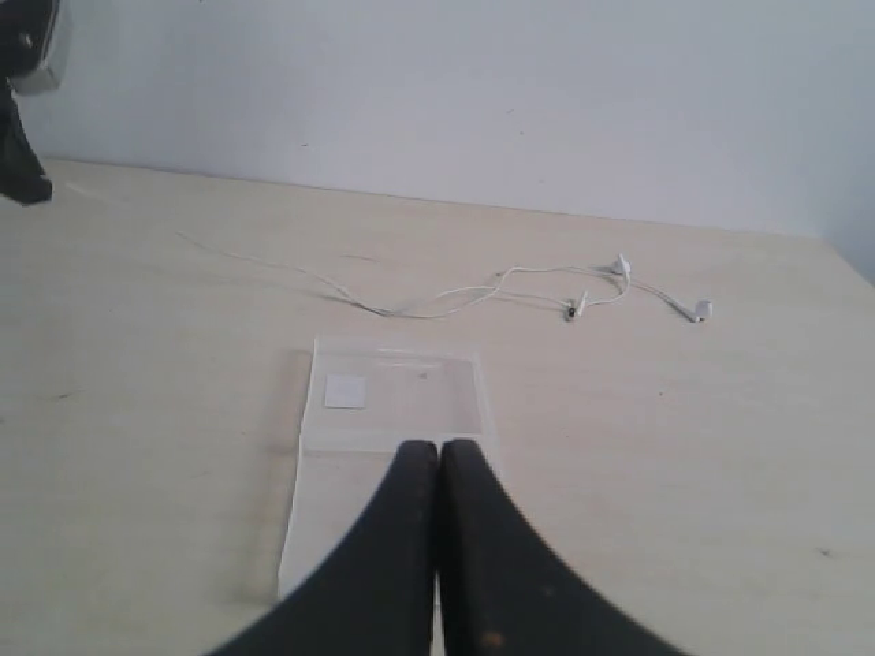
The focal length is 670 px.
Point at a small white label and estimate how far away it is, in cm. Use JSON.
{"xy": [345, 390], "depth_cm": 43.0}
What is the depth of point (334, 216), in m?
0.640
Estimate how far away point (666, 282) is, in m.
0.606
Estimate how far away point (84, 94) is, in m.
0.635
